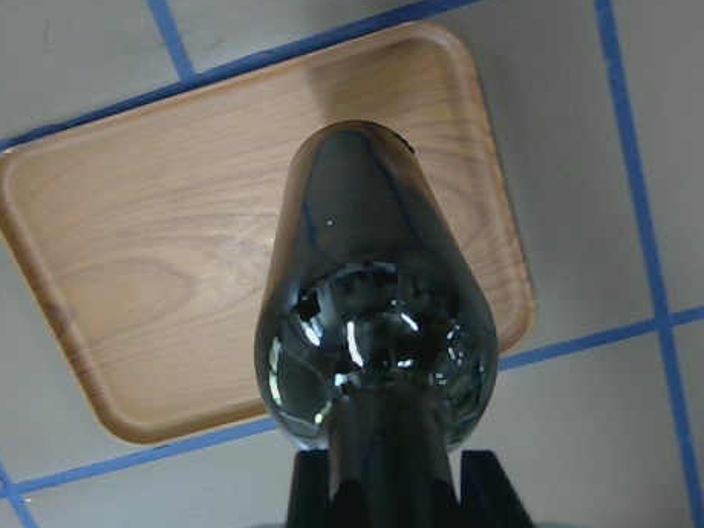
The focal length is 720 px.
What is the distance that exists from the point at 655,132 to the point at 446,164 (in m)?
0.126

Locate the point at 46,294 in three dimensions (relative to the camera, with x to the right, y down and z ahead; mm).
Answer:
(-200, 20, 468)

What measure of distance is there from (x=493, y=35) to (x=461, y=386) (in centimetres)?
27.8

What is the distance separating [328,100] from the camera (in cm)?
41.9

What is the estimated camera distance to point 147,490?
531 millimetres

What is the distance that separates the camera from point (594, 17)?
40.2 centimetres

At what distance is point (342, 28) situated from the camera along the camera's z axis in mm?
405

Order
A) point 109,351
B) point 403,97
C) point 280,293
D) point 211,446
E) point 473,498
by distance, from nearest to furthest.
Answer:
1. point 473,498
2. point 280,293
3. point 403,97
4. point 109,351
5. point 211,446

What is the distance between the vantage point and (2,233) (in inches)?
17.59

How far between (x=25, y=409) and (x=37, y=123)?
0.206 m

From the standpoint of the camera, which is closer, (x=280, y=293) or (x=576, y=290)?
(x=280, y=293)

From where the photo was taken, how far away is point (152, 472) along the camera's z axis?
52.5 centimetres

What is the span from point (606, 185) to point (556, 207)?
3.3 centimetres

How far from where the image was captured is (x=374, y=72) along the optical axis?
1.355ft

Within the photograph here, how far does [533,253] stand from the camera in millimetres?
458

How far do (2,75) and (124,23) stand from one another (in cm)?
8.1

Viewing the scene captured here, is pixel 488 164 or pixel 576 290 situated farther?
pixel 576 290

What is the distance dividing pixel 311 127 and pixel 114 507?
32.4 cm

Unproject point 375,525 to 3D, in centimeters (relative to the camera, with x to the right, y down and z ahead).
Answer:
(0.4, 4.6, 12.8)

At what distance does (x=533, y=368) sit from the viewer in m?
0.489

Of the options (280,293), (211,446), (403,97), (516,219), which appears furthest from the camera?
(211,446)

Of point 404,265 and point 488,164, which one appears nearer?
point 404,265

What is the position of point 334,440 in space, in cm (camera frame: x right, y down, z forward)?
(-0.4, 4.0, 16.2)
